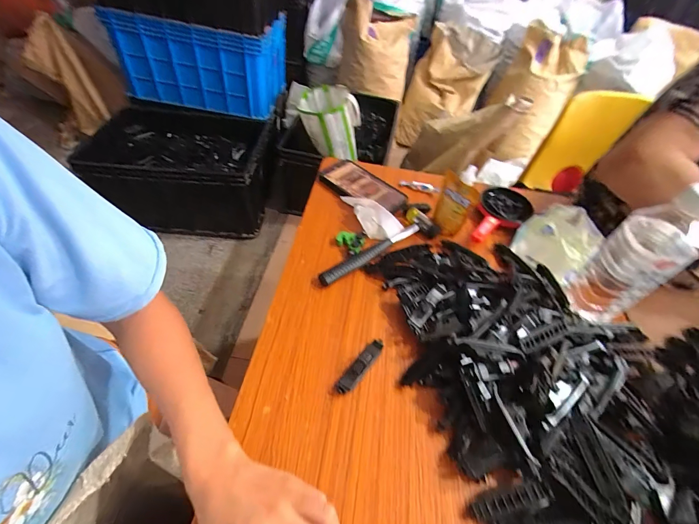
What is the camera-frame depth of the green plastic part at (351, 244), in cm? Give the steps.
Opposite edges: (334, 240), (365, 240)
Physical size parallel to the image plane: about 4.7 cm
Apparent size = 365 - 334 = 31 px
Focal length: about 320 px
Distance = focal length * physical size / apparent size = 320 * 4.7 / 31 = 48.5 cm
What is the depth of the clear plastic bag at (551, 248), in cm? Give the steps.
Opposite edges: (585, 210), (529, 266)
Physical size parallel to the image plane: about 12.3 cm
Apparent size = sqrt((585 - 529)^2 + (266 - 210)^2) = 79 px
Distance = focal length * physical size / apparent size = 320 * 12.3 / 79 = 49.8 cm
